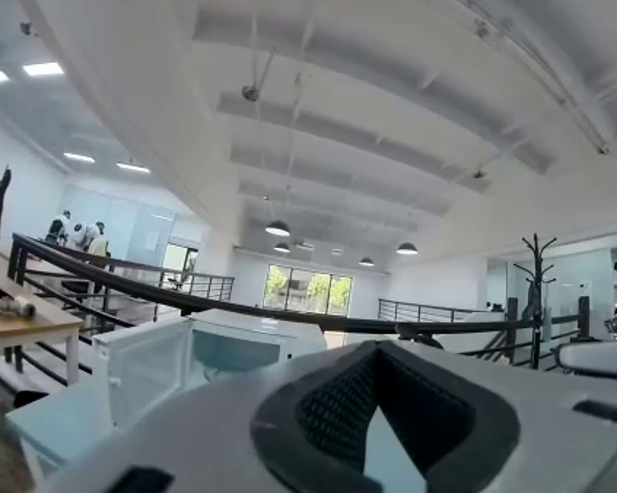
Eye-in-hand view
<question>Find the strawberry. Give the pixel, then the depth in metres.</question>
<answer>No strawberry in view.</answer>
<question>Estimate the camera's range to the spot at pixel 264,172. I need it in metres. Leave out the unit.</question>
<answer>5.11</answer>
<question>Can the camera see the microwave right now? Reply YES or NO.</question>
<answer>YES.</answer>
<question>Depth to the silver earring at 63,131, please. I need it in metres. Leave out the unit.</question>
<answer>Not visible.</answer>
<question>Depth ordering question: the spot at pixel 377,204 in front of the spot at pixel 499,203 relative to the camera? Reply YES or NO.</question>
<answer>NO.</answer>
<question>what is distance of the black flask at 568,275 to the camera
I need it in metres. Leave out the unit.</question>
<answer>Black flask not visible.</answer>
